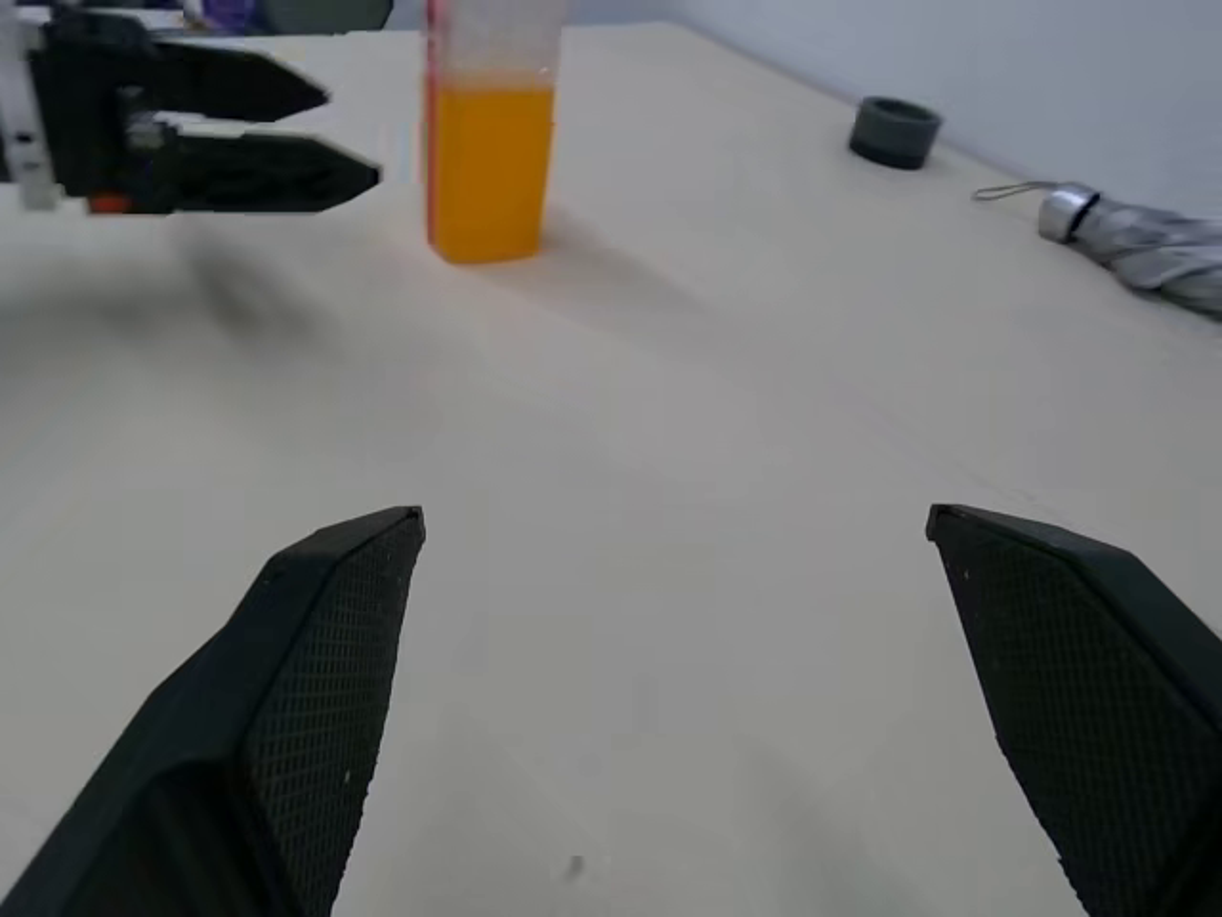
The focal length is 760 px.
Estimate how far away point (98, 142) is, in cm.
26.2
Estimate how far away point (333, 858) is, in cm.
7.0
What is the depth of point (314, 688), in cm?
6.7
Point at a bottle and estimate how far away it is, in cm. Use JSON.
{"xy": [493, 48], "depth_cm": 32.7}
